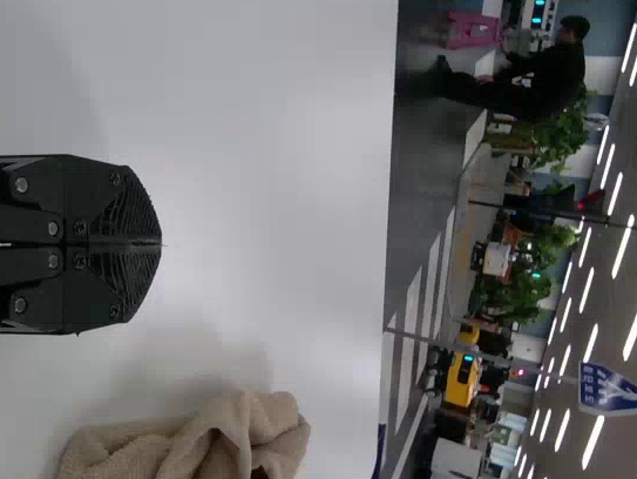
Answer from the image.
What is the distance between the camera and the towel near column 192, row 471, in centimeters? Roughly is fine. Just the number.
27
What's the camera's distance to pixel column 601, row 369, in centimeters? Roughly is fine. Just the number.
332
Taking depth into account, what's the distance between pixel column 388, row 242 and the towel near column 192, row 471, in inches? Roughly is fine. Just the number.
145
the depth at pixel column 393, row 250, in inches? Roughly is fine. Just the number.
160
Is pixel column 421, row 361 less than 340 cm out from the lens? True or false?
false
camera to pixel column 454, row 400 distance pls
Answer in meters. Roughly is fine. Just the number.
7.34
